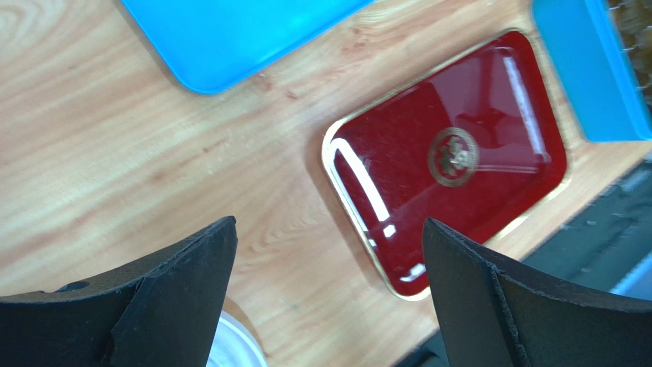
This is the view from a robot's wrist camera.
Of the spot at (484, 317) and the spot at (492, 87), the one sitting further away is the spot at (492, 87).
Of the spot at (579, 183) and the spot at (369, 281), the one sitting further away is the spot at (579, 183).
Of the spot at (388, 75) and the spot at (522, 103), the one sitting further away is the spot at (522, 103).
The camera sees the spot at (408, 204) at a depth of 29.7 cm.
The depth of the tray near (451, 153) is 30.9 cm.
